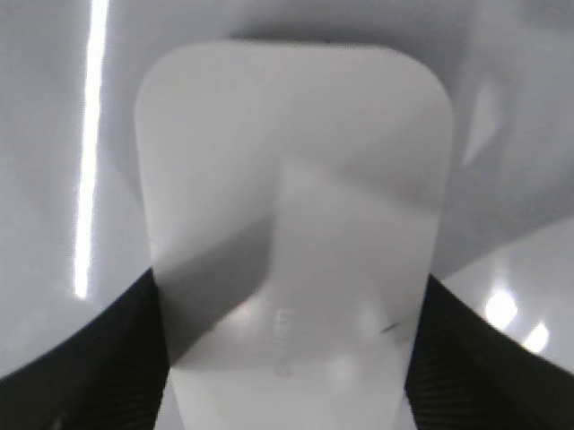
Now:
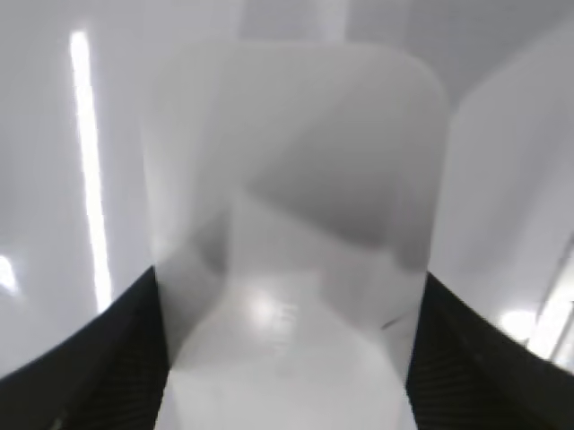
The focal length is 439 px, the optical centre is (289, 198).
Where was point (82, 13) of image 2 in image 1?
out of view
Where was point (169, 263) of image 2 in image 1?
moved
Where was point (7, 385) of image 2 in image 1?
on the gripper
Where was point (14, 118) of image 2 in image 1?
out of view
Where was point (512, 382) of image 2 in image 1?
on the gripper
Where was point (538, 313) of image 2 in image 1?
out of view
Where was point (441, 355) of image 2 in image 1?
on the gripper
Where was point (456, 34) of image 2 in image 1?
out of view
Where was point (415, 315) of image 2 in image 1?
on the gripper
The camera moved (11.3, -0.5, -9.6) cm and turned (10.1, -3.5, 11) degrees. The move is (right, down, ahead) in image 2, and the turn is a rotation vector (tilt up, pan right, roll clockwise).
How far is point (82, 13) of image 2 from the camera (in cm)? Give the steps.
Match in image 1: out of view, so can't triangulate
Estimated depth: about 16.1 cm
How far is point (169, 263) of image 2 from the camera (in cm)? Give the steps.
Match in image 1: it moved, so can't triangulate
Estimated depth: about 10.4 cm
